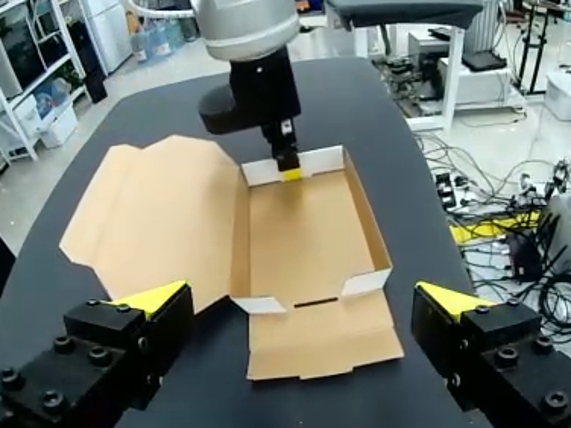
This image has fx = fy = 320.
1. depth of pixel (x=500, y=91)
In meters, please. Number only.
1.517
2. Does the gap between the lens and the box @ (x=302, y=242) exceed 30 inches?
No
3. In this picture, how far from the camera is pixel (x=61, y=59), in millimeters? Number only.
2499
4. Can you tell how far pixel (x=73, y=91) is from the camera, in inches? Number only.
108.4
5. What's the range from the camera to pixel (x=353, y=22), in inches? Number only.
44.6
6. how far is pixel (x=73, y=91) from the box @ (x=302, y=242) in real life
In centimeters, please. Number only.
359.2
